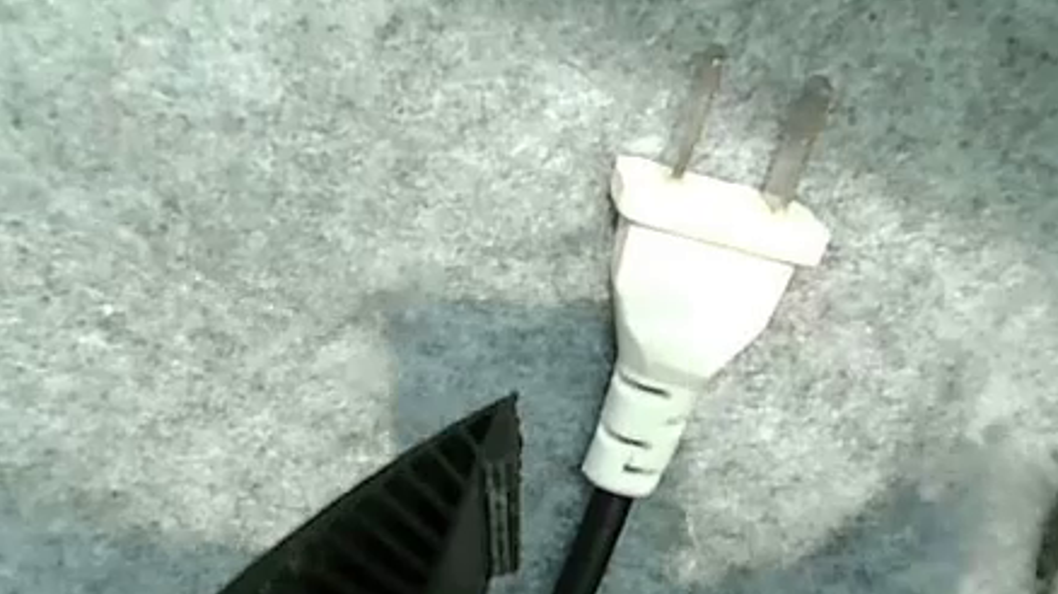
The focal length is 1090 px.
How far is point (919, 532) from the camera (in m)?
0.150
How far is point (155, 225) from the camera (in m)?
0.126
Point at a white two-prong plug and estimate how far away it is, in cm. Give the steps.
Location: (708, 249)
Edge pixels: (613, 267), (788, 284)
Size in pixels = sqrt((788 - 613)^2 + (284 - 267)^2) = 176 px
True size: about 2.1 cm
Distance = focal length * true size / size in pixels = 1090 * 2.1 / 176 = 13.0 cm
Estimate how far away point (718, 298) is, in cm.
13.1
